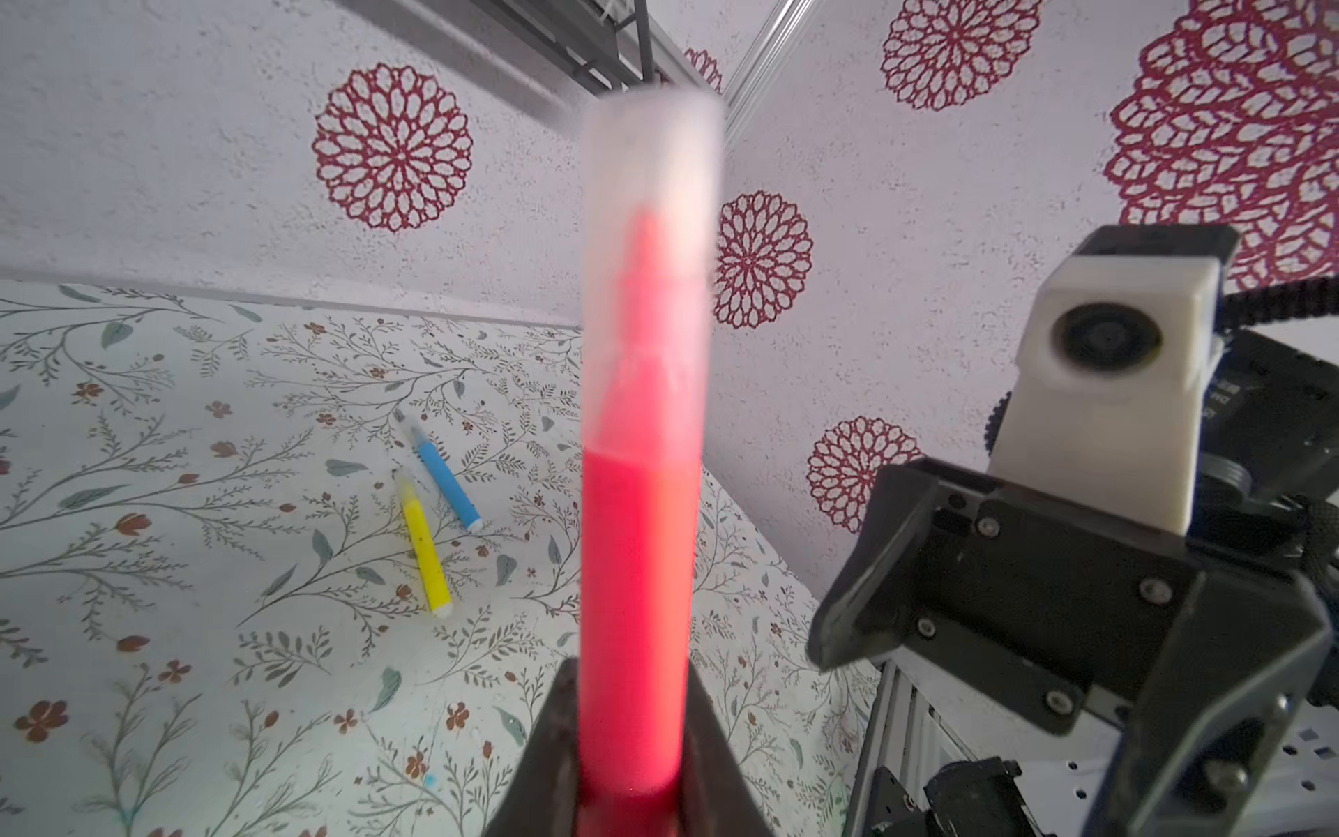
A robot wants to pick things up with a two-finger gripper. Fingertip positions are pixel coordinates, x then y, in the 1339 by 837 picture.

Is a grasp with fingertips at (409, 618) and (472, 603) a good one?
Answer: No

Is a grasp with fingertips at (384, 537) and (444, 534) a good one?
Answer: Yes

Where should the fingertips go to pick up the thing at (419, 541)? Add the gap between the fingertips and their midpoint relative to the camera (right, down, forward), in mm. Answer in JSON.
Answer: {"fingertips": [[393, 538], [437, 534]], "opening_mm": 35, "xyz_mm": [-180, 96, 395]}

